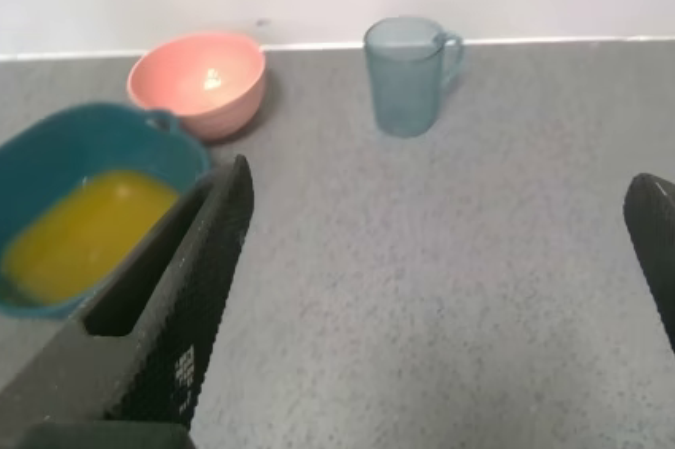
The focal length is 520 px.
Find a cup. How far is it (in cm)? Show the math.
Position in the image: (407, 42)
Edge pixels: (413, 18), (413, 135)
Size in pixels = 135 − 18 = 117 px
True size ≈ 12.8 cm
Distance = focal length × true size ÷ size in pixels = 520 × 12.8 ÷ 117 = 56.9 cm
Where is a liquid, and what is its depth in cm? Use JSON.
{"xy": [69, 249], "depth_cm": 50.2}
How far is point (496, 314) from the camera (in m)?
0.45
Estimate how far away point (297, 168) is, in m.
0.57
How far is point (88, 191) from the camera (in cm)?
54.1
